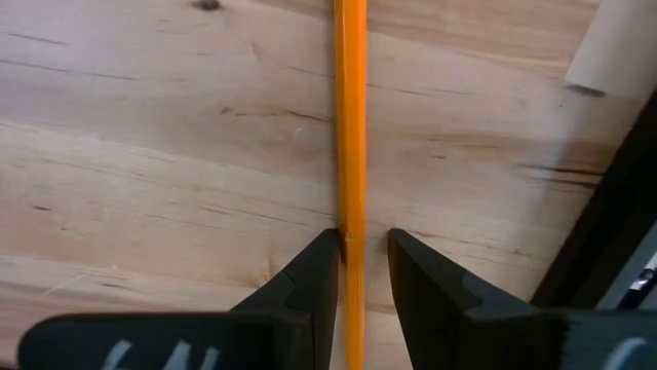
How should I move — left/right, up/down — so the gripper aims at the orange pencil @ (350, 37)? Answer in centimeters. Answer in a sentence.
Move 0.6 centimetres to the left and 6.1 centimetres up to align with the orange pencil.
